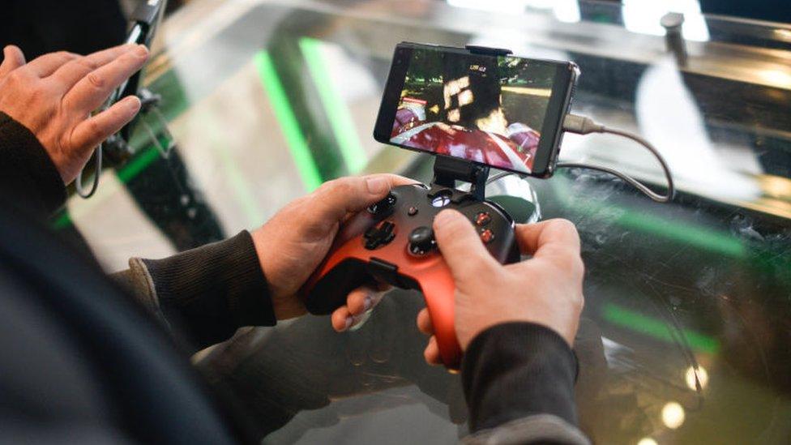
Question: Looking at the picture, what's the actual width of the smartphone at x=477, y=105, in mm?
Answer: 88 millimeters

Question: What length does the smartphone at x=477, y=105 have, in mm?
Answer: 142 millimeters

